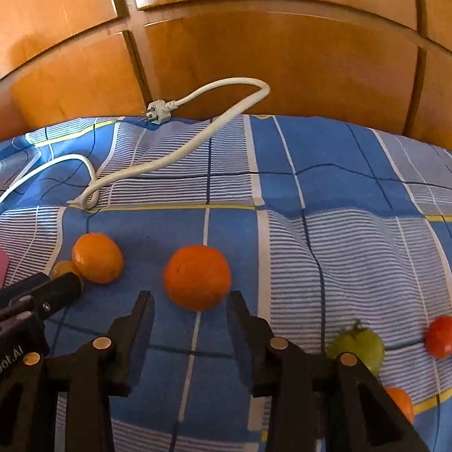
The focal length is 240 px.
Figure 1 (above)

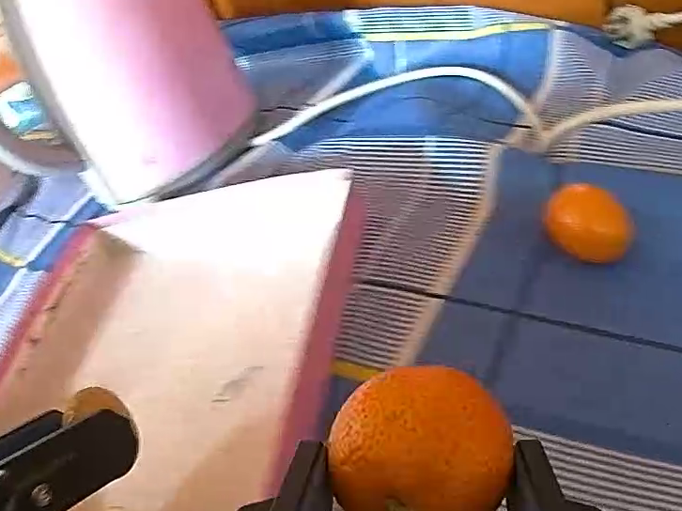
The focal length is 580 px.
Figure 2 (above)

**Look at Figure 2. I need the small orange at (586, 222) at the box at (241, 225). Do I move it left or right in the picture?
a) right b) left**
b

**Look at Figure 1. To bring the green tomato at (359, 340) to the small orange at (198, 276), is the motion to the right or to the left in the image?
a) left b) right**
a

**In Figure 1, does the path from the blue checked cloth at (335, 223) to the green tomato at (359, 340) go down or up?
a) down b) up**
a

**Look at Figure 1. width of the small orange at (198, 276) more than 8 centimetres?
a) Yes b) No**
b

